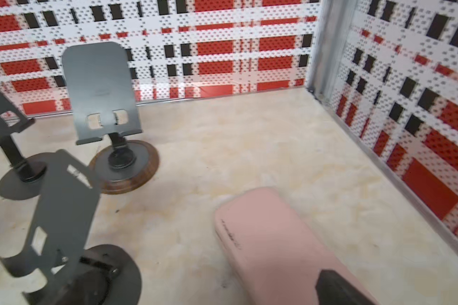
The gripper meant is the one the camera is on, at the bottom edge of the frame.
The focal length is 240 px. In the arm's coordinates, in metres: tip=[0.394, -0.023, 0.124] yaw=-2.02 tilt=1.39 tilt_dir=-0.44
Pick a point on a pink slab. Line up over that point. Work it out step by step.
Pink slab: pixel (275, 255)
Going straight down, the gripper lands: below the image
Error right in the image ~ 0.053 m
Error up in the image ~ 0.060 m
Image right, in the arm's axes = (cos(yaw), sin(yaw)) = (cos(-2.02), sin(-2.02)) = (-0.434, -0.901)
Image up, in the arm's axes = (-sin(yaw), cos(yaw)) = (0.901, -0.434)
Move = error right * image right + error up * image up = 0.053 * (-0.434, -0.901) + 0.060 * (0.901, -0.434) = (0.031, -0.074) m
Goal = tip + move = (0.394, -0.023) + (0.031, -0.074) = (0.425, -0.097) m
Length of the move = sqrt(0.031**2 + (-0.074)**2) = 0.080 m
Already lined up (within 0.02 m)? 0.080 >= 0.02, so no
